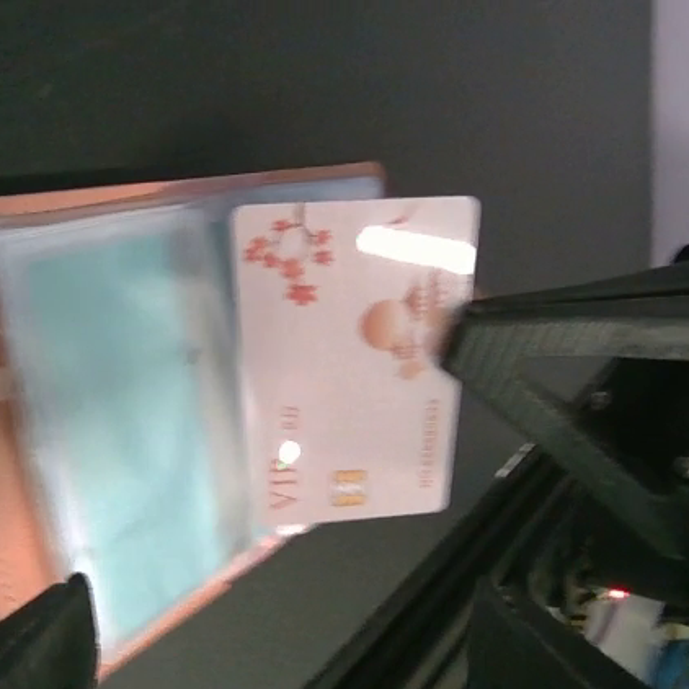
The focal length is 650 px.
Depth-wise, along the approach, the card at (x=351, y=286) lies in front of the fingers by 0.070 m.
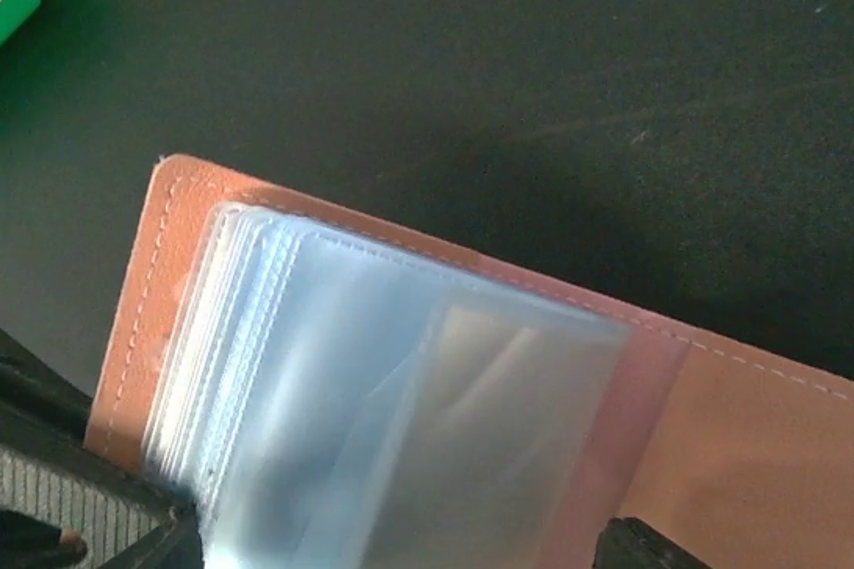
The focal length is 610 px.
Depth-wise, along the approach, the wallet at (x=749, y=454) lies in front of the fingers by 0.010 m.
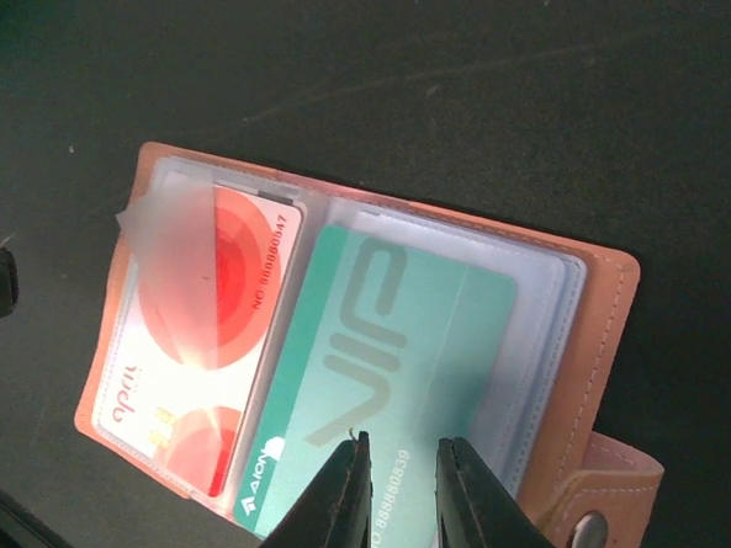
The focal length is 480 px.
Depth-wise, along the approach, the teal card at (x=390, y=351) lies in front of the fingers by 0.032 m.
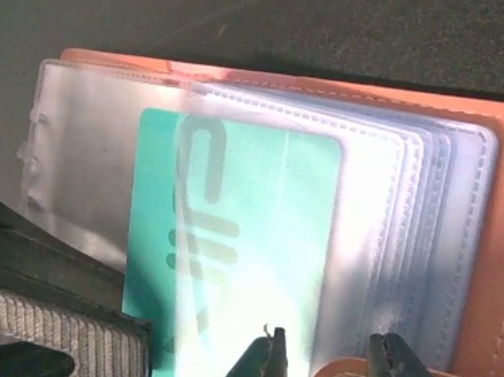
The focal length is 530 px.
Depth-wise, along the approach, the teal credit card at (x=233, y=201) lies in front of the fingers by 0.027 m.
